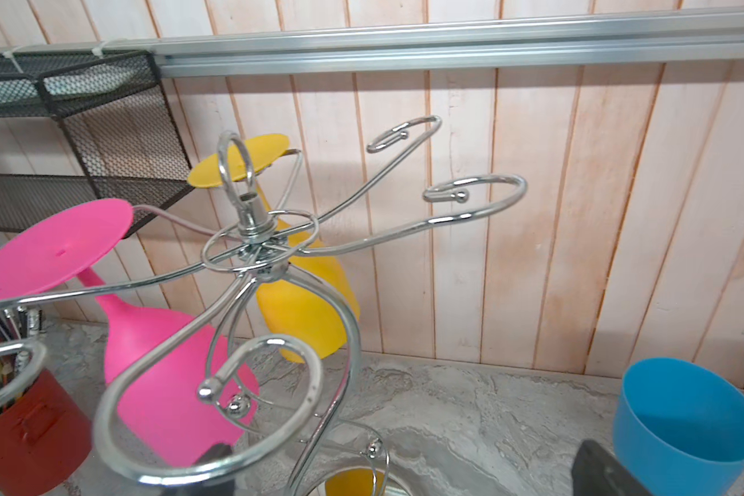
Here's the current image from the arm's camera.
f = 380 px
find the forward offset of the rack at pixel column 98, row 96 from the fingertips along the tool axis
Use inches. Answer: 10.9 in
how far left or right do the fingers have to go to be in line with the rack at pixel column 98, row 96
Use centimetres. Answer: 24.7 cm left
